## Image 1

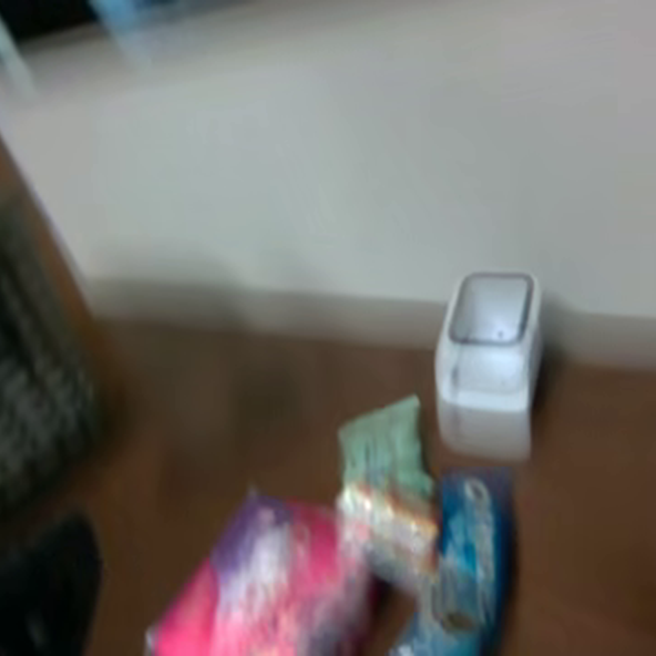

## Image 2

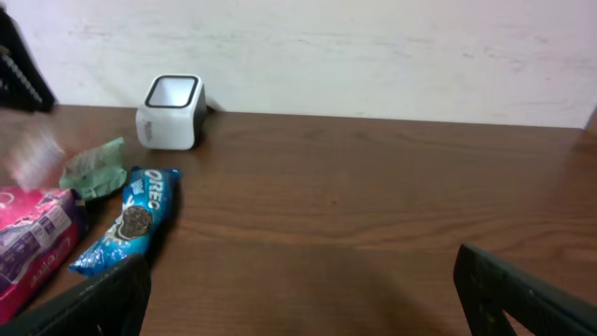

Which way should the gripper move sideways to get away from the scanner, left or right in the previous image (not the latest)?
Left
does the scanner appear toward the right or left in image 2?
Left
